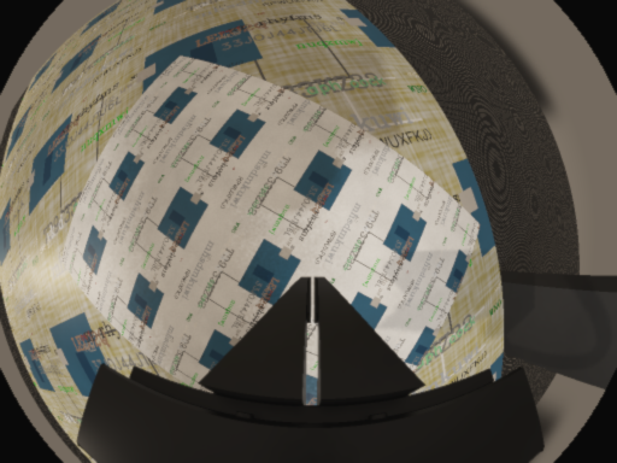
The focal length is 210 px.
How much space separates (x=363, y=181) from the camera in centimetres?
12.2

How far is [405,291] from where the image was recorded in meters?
0.121

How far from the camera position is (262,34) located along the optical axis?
0.406 ft

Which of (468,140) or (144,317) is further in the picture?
(468,140)

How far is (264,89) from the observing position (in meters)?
0.119

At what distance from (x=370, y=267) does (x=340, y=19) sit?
241 mm

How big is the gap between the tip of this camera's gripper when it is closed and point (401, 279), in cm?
6.5

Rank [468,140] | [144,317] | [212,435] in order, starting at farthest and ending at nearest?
[468,140] → [144,317] → [212,435]

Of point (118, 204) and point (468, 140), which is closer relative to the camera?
point (118, 204)

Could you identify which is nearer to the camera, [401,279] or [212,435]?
[212,435]

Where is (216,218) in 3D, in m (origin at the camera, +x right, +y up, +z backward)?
(-0.052, 0.007, -0.110)

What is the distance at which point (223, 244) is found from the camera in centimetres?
11.0

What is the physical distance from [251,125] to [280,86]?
0.128 feet

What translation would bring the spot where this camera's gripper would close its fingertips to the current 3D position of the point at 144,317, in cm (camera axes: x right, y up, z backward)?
(-10.9, -3.4, -0.9)

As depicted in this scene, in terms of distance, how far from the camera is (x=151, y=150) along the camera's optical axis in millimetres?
107

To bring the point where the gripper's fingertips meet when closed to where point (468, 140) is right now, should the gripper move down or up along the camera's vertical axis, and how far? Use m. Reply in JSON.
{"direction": "up", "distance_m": 0.604}

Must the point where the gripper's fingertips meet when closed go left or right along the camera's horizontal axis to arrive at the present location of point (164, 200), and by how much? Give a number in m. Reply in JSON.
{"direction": "left", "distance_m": 0.090}

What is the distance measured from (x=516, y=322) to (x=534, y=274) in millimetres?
308

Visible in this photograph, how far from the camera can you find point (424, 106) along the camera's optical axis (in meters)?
0.135

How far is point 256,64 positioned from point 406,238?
0.546 feet

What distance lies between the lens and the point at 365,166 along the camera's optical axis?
0.123 metres

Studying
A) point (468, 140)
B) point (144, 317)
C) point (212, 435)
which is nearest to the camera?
point (212, 435)

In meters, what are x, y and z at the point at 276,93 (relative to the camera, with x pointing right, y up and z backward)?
(-0.022, 0.094, -0.120)

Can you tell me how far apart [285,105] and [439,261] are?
148mm

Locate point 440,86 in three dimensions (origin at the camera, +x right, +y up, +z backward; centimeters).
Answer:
(90.8, 99.9, -99.4)

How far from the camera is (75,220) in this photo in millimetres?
94

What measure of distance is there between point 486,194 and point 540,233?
1.060 metres
